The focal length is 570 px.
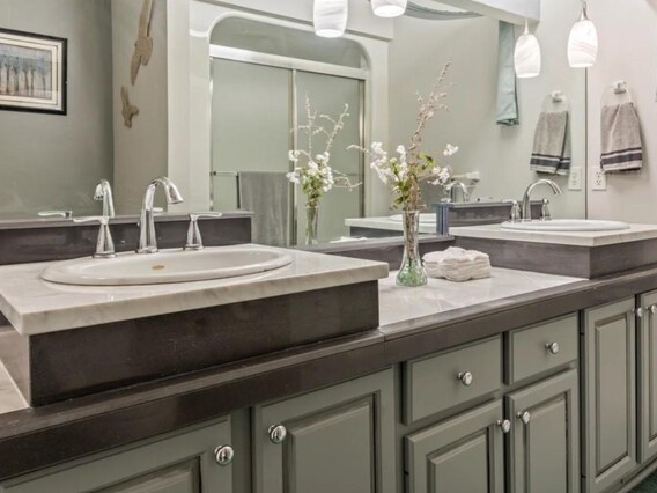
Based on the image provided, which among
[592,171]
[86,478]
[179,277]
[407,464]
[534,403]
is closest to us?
[86,478]

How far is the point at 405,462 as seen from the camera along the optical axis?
1311 millimetres

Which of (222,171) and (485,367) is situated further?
(222,171)

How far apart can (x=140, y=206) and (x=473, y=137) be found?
62.7 inches

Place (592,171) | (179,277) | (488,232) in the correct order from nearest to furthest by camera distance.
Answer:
(179,277) → (488,232) → (592,171)

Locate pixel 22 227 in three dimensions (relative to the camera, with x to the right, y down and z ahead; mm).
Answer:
(-712, -44, 1328)

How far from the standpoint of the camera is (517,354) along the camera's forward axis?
1.54 m

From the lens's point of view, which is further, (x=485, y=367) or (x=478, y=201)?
(x=478, y=201)

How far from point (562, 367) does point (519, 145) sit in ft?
4.37

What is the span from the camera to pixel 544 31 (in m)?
2.75

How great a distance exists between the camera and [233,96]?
177 cm

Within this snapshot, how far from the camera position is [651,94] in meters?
2.58

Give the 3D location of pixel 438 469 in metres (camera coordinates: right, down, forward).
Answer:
(0.26, 0.53, 1.36)

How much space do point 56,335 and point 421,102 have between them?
183 centimetres

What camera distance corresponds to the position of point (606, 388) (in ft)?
6.13

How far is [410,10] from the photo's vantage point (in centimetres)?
230

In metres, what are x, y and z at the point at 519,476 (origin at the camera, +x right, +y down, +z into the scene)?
(0.52, 0.63, 1.56)

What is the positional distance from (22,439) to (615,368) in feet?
5.86

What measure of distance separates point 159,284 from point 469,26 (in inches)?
82.4

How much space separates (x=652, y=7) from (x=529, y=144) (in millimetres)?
769

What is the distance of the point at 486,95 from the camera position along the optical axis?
2639 millimetres

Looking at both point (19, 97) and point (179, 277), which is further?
point (19, 97)

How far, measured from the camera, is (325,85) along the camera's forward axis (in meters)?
1.99
